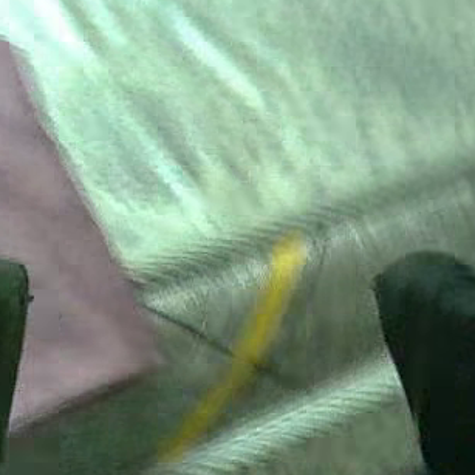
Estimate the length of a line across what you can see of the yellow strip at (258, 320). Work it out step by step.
Actual span ~ 8.1 cm
Edges: (186, 451), (303, 240)
Span in pixels = sqrt((303 - 186)**2 + (451 - 240)**2) = 241 px
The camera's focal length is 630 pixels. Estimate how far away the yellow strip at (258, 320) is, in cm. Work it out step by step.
Distance = focal length * actual span / span in pixels = 630 * 8.1 / 241 = 21.2 cm
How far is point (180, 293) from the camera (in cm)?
19.9
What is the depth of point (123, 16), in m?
0.355
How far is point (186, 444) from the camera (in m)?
0.210
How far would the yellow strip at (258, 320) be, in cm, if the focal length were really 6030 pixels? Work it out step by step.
Distance = focal length * actual span / span in pixels = 6030 * 8.1 / 241 = 202.7 cm
